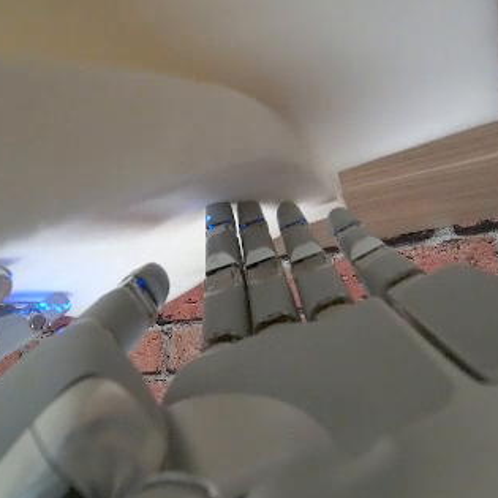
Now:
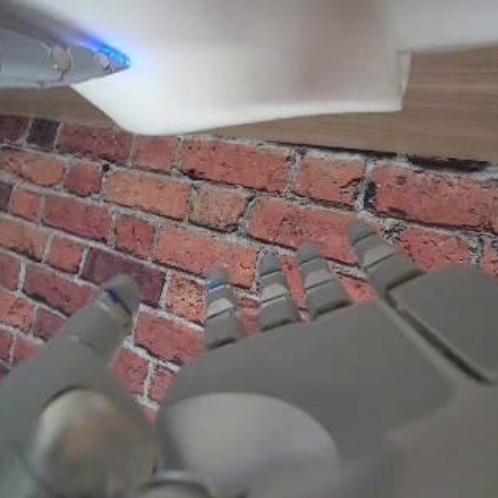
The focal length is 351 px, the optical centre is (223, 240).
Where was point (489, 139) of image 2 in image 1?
[429, 211]
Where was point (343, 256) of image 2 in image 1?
hidden
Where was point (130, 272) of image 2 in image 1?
hidden
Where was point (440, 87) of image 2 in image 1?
[371, 185]
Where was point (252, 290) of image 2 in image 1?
hidden
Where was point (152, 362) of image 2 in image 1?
out of view
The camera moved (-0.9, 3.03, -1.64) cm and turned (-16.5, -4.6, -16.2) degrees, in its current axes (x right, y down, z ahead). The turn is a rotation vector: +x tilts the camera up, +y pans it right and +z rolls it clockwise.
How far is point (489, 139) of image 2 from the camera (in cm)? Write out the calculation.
Same point in image 1: (429, 211)
Lens distortion: small, but non-square pixels can throw off triangulation
Depth ≈ 35.6 cm
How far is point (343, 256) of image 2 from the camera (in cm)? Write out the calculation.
Same point in image 1: hidden, so can't triangulate
Depth ≈ 47.2 cm
